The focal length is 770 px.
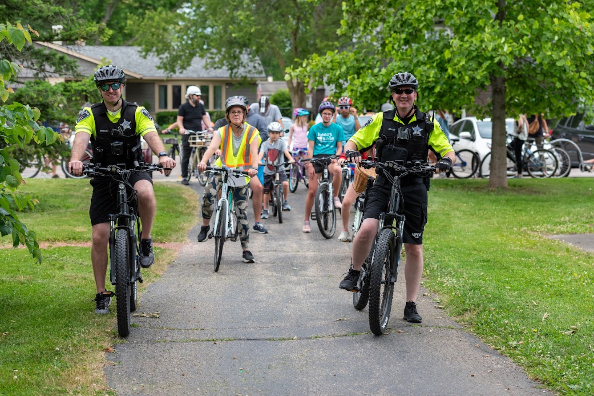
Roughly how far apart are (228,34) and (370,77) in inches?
965

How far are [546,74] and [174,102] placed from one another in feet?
128

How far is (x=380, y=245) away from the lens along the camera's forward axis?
233 inches

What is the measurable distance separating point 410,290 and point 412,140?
1.26m

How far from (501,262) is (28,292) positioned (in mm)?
5085

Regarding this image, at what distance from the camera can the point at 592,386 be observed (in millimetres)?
4734

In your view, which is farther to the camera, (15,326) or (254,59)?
(254,59)

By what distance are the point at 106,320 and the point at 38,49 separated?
8.24 meters

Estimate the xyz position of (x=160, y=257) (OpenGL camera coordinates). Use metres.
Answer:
(-1.64, -0.71, -9.29)

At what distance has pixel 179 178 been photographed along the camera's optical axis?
64.5 ft

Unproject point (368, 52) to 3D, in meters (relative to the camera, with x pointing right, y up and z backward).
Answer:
(1.67, 3.39, -18.01)

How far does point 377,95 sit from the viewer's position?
16256mm

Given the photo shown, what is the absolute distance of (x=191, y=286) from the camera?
7821 mm

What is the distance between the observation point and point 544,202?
14880 mm

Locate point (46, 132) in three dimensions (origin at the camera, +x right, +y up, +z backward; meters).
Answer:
(-1.80, 0.47, -5.57)

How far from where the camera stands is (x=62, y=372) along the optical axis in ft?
16.2

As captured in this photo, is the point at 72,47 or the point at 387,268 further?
the point at 72,47

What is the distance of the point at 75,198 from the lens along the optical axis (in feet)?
48.8

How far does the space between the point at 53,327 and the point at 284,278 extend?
289 cm

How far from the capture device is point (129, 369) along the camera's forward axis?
5.16 metres

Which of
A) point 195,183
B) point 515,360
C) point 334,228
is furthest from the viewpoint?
point 195,183

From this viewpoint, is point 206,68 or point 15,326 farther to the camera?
point 206,68

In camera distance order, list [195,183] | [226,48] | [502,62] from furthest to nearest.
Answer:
[226,48] → [195,183] → [502,62]
